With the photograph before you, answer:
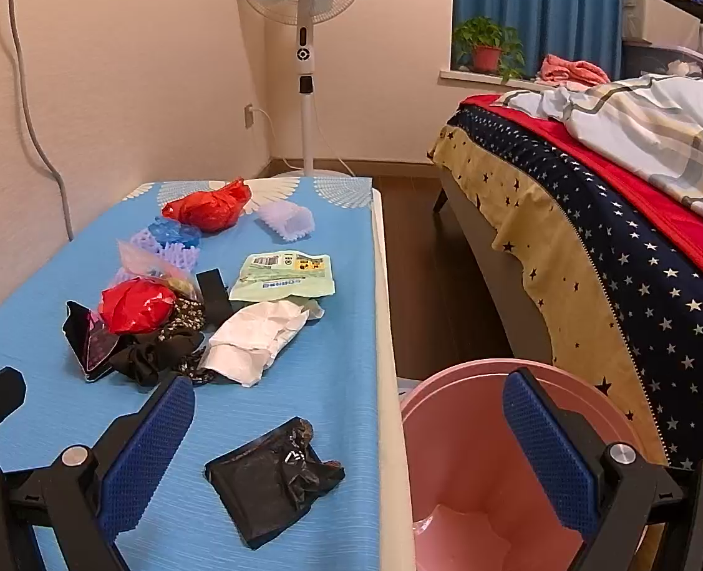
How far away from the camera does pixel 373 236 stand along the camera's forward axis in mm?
472

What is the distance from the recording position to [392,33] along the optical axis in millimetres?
1305

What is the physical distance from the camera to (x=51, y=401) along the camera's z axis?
246 mm

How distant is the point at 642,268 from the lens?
0.871ft

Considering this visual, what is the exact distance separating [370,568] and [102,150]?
0.679m

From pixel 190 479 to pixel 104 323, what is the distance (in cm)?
17.3

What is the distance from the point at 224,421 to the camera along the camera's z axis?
25.6 centimetres

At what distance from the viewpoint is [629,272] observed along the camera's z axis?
28.2 cm

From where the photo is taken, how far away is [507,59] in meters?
1.583

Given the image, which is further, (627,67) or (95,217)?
(627,67)

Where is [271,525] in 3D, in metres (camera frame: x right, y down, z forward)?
(-0.046, 0.141, 0.190)

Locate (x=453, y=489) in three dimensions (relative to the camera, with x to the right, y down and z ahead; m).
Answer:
(0.133, 0.267, 0.438)

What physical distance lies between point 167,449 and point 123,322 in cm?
26.3

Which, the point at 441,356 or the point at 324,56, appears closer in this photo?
the point at 441,356

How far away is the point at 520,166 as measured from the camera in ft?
1.893

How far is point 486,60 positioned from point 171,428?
1950mm

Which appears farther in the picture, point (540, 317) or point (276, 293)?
point (540, 317)

